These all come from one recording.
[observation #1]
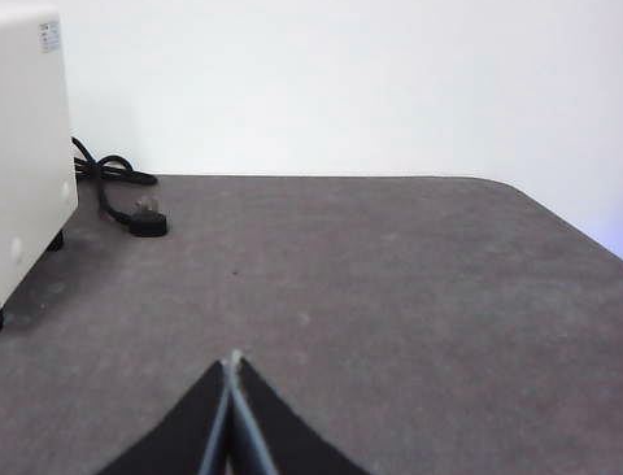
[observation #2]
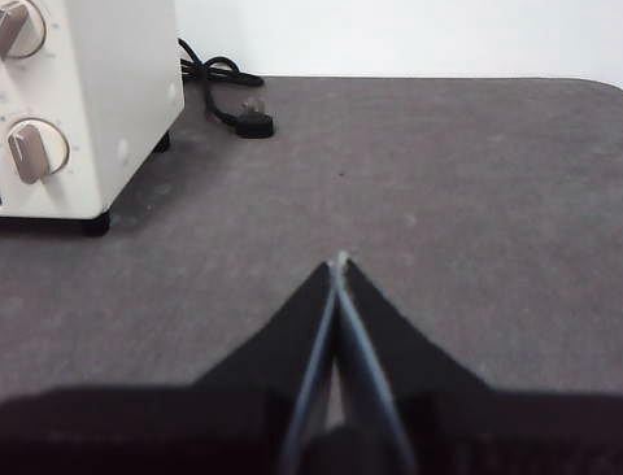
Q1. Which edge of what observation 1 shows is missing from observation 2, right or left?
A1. right

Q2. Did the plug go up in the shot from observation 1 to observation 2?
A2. yes

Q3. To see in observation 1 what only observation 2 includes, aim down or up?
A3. down

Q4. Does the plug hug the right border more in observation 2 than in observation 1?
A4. yes

